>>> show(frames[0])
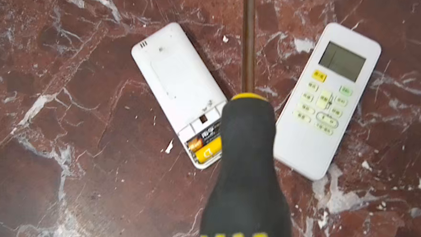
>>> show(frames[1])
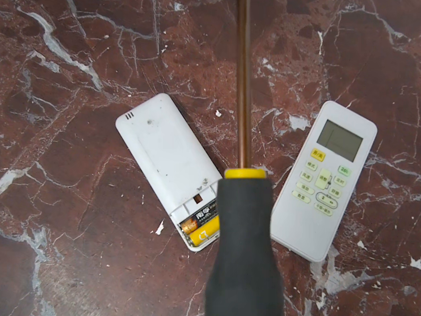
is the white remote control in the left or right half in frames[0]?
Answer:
Right
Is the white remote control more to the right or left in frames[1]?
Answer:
Right
